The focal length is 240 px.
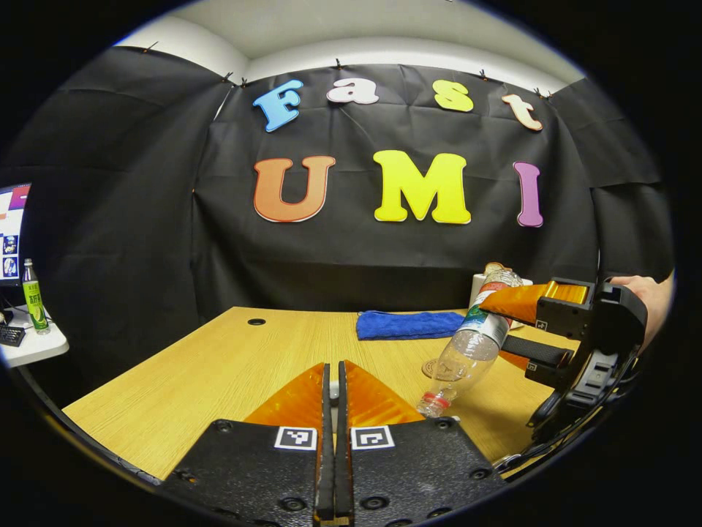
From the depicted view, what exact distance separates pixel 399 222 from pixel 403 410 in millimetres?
646

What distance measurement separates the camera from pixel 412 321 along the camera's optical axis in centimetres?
54.9

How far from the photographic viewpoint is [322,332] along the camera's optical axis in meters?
0.518

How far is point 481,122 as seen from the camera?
0.643 meters

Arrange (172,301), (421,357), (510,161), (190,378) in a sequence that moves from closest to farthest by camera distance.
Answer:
(190,378)
(421,357)
(172,301)
(510,161)

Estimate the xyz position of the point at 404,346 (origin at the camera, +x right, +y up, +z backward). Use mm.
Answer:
(115, -199, -453)

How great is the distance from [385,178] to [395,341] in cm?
53.9

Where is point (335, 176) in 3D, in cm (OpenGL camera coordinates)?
(-4.8, 31.8, -69.7)

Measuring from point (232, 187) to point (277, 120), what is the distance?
1.226ft

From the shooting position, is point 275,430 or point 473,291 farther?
point 473,291

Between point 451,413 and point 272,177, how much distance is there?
842 millimetres

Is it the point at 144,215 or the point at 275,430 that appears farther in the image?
the point at 144,215

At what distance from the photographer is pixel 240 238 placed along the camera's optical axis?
2.245 ft

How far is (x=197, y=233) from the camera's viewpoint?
676 millimetres

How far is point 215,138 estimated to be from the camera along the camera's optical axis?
689 mm

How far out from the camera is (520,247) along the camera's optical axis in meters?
0.654

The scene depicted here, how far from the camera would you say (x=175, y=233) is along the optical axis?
1.940 feet

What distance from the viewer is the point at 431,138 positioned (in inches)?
26.21

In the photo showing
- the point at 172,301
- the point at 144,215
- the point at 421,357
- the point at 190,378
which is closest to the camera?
the point at 190,378

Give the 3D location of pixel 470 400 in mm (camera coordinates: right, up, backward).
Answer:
(178, -224, -245)

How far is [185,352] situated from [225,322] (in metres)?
0.194

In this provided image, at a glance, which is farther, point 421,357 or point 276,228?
point 276,228

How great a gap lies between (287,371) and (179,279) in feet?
1.808
